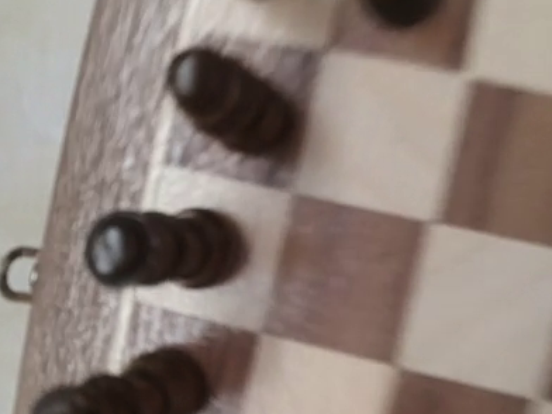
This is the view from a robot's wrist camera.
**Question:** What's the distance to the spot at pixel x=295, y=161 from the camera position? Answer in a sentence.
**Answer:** The distance between the lens and the spot at pixel x=295, y=161 is 15.1 centimeters.

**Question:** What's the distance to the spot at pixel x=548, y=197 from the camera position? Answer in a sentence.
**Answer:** The distance between the lens and the spot at pixel x=548, y=197 is 14.0 centimeters.

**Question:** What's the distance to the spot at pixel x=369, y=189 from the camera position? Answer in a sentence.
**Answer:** The distance between the lens and the spot at pixel x=369, y=189 is 14.7 centimeters.

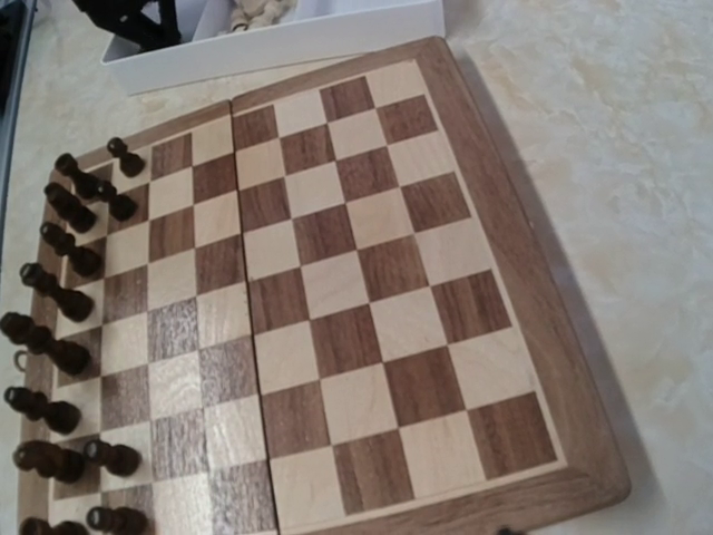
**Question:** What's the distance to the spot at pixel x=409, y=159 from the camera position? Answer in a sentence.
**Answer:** The distance between the lens and the spot at pixel x=409, y=159 is 30.3 centimeters.

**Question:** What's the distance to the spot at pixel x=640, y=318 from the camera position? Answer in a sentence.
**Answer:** The distance between the lens and the spot at pixel x=640, y=318 is 25.7 centimeters.

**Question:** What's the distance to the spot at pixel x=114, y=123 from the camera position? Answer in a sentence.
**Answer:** The distance between the lens and the spot at pixel x=114, y=123 is 42.4 centimeters.

